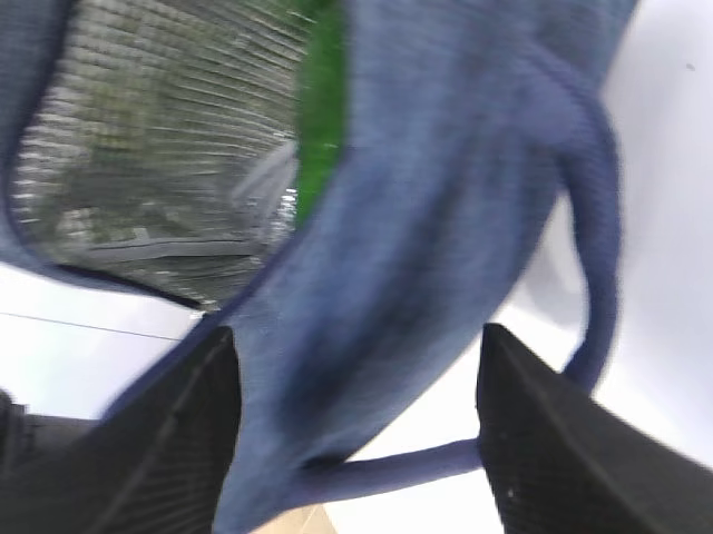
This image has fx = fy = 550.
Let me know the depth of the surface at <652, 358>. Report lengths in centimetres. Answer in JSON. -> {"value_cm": 20.0}
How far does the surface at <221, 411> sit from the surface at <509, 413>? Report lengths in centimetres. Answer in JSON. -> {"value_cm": 5.3}
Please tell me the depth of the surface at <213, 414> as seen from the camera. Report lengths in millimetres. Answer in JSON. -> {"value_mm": 100}
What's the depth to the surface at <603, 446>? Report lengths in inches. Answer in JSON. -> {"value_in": 2.9}
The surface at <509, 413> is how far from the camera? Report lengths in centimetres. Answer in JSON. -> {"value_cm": 9.5}
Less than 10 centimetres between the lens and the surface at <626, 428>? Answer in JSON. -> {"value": true}
